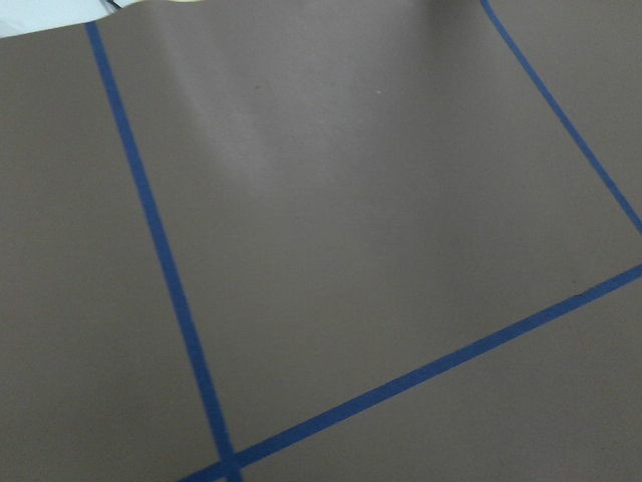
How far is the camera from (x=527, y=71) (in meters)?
0.49

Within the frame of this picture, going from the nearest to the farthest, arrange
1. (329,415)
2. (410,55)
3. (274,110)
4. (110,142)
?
(329,415)
(110,142)
(274,110)
(410,55)

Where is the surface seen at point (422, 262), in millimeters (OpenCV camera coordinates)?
(85, 16, 391)

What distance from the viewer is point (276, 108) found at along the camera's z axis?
0.43 meters

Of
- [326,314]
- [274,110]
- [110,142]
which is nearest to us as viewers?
[326,314]

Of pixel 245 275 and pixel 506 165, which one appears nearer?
pixel 245 275

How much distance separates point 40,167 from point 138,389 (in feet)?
0.65

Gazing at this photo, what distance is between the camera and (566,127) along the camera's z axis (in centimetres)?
47.2

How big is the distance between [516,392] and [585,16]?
0.45 m

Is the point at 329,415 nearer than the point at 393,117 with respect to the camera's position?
Yes

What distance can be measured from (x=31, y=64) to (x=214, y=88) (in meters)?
0.16

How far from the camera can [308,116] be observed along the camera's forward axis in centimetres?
43.1

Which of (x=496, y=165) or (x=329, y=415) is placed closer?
(x=329, y=415)

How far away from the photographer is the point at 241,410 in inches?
12.88

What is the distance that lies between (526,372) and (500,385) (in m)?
0.03

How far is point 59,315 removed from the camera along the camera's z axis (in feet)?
1.09

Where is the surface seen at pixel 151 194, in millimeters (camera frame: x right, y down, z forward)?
(-138, -40, 380)

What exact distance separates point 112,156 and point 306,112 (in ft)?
0.57

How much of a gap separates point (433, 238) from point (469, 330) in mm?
82

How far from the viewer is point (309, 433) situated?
1.075 ft

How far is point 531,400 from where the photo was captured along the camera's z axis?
35.9 centimetres

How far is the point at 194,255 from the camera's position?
36.5 cm

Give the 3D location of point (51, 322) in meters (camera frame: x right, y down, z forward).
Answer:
(-0.192, 0.057, 0.331)
